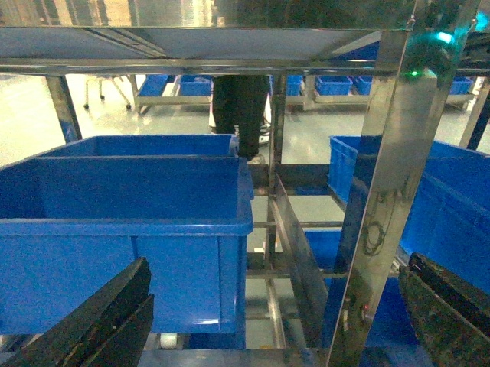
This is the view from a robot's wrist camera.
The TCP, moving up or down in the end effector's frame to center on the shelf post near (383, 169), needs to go 3.1 centimetres down.
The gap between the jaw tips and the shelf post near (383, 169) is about 15.9 centimetres.
